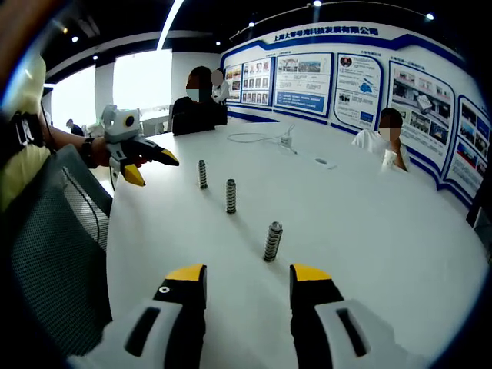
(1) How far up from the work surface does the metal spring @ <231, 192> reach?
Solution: Around 56mm
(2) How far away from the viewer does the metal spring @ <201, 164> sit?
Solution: Around 293mm
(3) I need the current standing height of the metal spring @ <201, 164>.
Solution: Around 52mm
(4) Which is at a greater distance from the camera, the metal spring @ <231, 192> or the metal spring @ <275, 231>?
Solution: The metal spring @ <231, 192>
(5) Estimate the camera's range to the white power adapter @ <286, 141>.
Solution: Around 578mm
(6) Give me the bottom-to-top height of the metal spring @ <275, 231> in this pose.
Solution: Around 58mm
